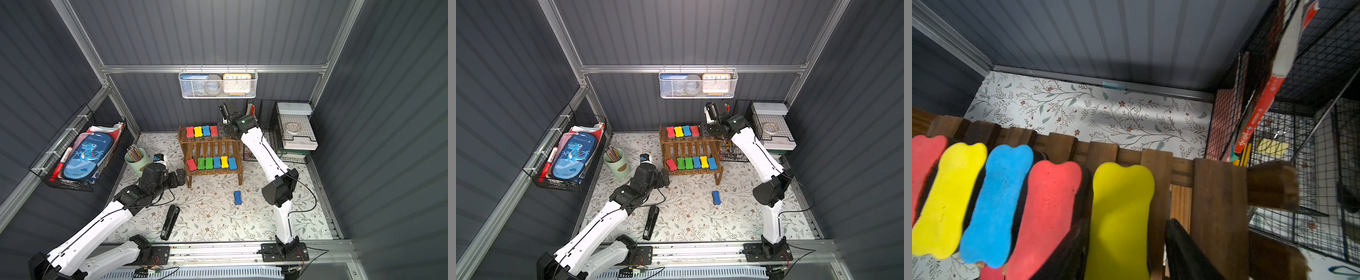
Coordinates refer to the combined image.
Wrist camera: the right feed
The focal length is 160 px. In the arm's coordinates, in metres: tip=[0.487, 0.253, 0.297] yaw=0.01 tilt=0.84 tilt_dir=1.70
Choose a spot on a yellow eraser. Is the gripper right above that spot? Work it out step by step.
Yellow eraser: pixel (1120, 206)
Spot straight below the gripper: (1130, 226)
Error right in the image ~ -0.005 m
Error up in the image ~ 0.011 m
Image right, in the arm's axes = (cos(yaw), sin(yaw)) = (cos(0.01), sin(0.01)) = (1.000, 0.010)
Image up, in the arm's axes = (-sin(yaw), cos(yaw)) = (-0.010, 1.000)
Move = error right * image right + error up * image up = -0.005 * (1.000, 0.010) + 0.011 * (-0.010, 1.000) = (-0.005, 0.011) m
Target = tip + move = (0.487, 0.253) + (-0.005, 0.011) = (0.482, 0.264) m
Distance to move = sqrt((-0.005)**2 + 0.011**2) = 0.012 m
Lined up (within 0.02 m)? 0.012 < 0.02, so yes
